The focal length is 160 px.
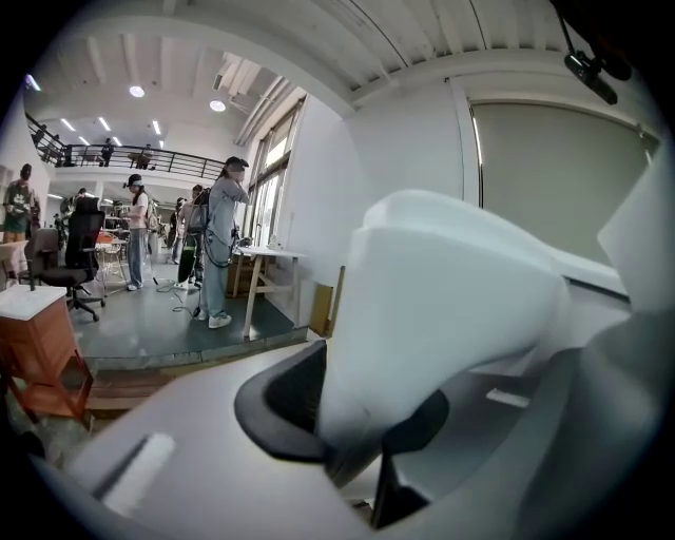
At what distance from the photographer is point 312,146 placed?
6.145 ft

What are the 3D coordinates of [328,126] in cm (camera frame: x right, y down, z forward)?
(-11.5, -183.9, 166.4)

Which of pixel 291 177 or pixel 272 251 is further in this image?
pixel 291 177

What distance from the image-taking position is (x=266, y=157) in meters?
4.060

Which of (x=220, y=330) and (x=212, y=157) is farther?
(x=212, y=157)

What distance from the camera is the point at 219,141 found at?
4051mm

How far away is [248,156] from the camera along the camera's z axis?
14.667 ft

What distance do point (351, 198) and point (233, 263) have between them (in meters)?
1.757

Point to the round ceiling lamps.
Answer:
(215, 104)

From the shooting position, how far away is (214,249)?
1168 mm

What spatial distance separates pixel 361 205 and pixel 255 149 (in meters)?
5.809

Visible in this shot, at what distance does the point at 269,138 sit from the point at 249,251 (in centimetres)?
528.6

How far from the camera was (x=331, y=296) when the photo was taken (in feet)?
4.888

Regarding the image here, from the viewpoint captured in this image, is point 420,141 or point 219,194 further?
point 219,194

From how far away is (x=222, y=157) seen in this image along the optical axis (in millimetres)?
4291

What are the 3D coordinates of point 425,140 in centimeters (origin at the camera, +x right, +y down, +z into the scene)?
(65.2, -93.8, 90.3)

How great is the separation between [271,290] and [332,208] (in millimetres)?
992

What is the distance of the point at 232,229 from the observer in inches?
52.37
